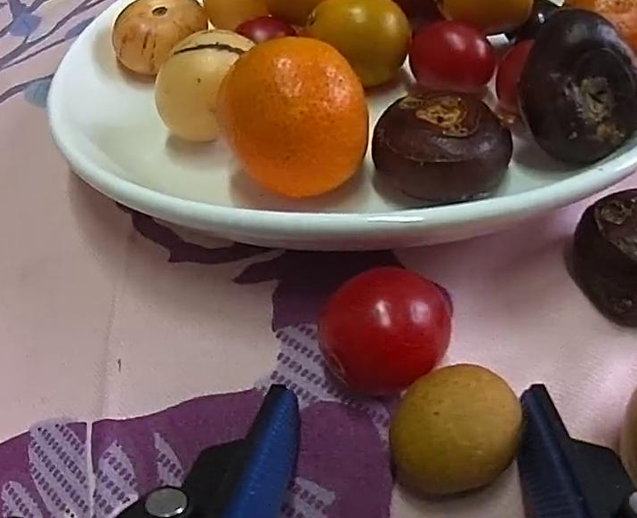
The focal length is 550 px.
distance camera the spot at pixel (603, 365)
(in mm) 126 mm from the camera.
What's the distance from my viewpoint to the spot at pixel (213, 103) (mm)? The camera is 170 mm from the spot at pixel (213, 103).
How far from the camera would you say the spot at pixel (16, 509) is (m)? Roughly 0.124 m.
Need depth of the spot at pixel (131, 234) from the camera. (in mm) Somewhere near 181 mm.
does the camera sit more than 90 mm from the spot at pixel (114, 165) yes
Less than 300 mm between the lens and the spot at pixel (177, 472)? yes
